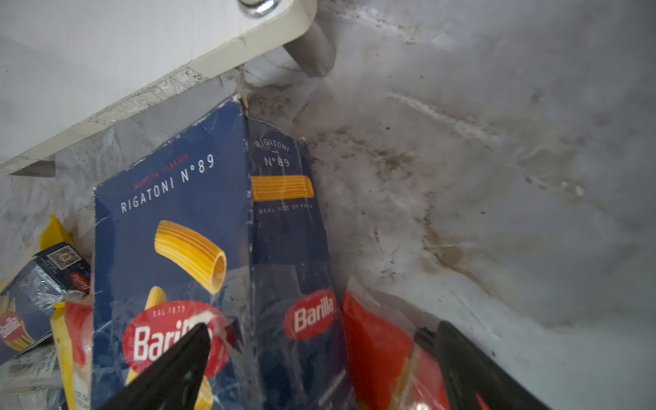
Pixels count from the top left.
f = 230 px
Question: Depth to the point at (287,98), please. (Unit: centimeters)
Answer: 17.8 centimeters

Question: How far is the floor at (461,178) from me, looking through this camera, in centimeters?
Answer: 12.9 centimeters

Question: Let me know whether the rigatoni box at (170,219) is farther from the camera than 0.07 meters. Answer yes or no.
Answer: Yes

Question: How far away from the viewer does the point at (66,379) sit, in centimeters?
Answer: 22.2 centimeters

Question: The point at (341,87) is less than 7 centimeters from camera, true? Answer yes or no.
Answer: No

